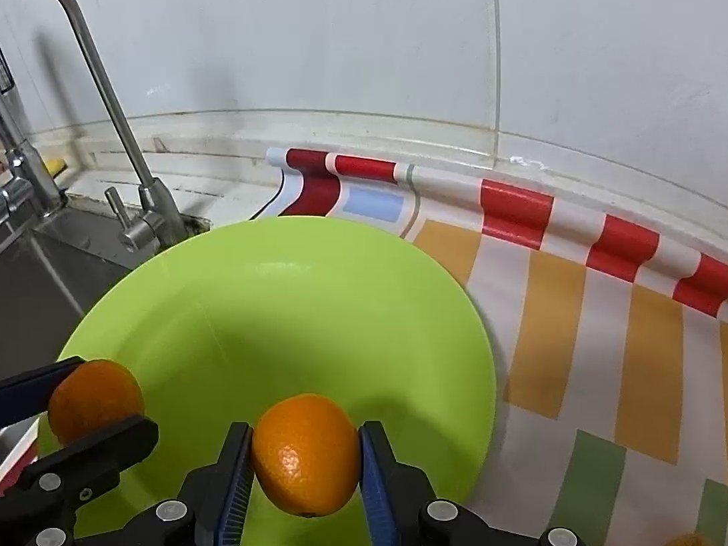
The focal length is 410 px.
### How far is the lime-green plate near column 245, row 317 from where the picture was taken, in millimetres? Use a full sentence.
The camera sees the lime-green plate near column 245, row 317 at a depth of 220 millimetres.

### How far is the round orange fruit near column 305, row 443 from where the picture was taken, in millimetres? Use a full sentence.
The camera sees the round orange fruit near column 305, row 443 at a depth of 103 millimetres.

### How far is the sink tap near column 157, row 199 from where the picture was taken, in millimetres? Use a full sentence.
The camera sees the sink tap near column 157, row 199 at a depth of 281 millimetres.

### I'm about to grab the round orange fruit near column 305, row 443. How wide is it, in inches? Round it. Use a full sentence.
To fit around the round orange fruit near column 305, row 443, the fingers should spread 1 inch.

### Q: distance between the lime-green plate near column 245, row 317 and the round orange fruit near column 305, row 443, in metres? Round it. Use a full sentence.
The direct distance between the lime-green plate near column 245, row 317 and the round orange fruit near column 305, row 443 works out to 0.13 metres.

